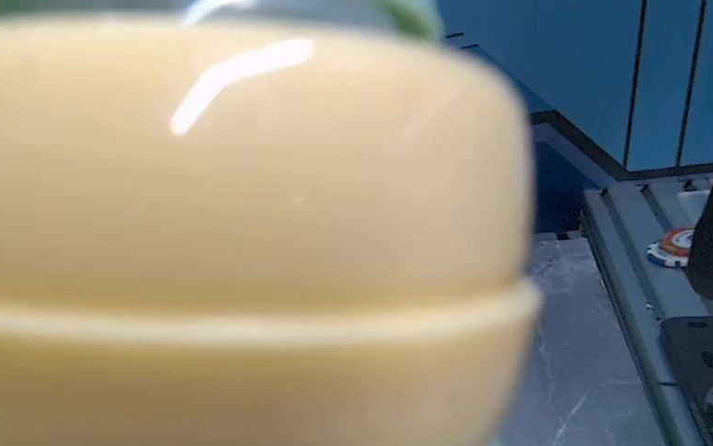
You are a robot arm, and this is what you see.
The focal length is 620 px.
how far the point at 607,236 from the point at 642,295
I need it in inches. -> 3.3 inches
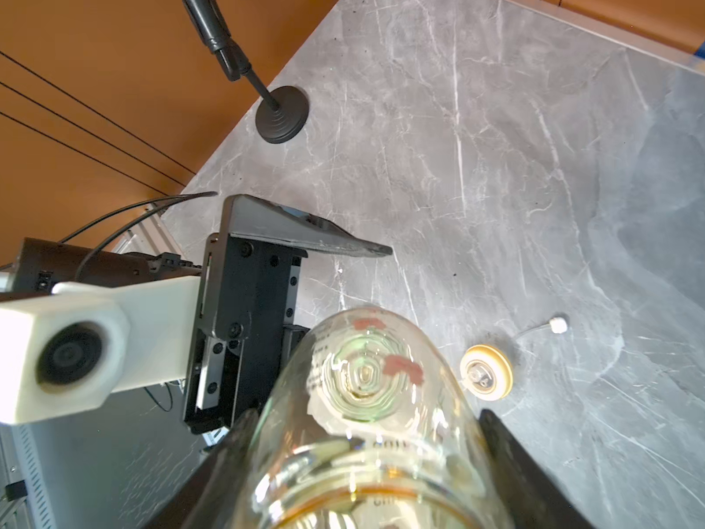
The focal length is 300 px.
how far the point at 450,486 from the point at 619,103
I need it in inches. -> 21.0 inches
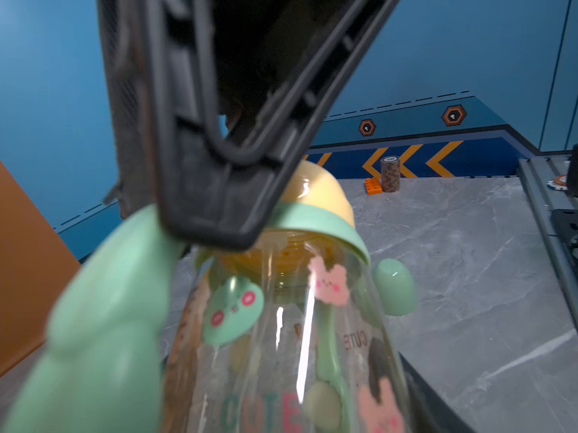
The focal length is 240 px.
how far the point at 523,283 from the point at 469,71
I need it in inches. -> 16.5 inches
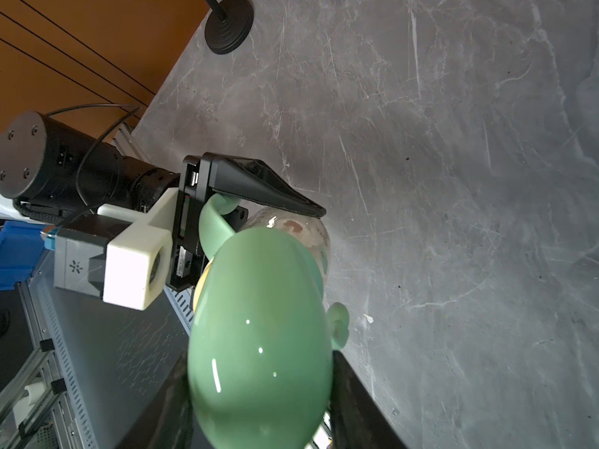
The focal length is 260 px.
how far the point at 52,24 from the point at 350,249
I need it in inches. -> 25.4 inches
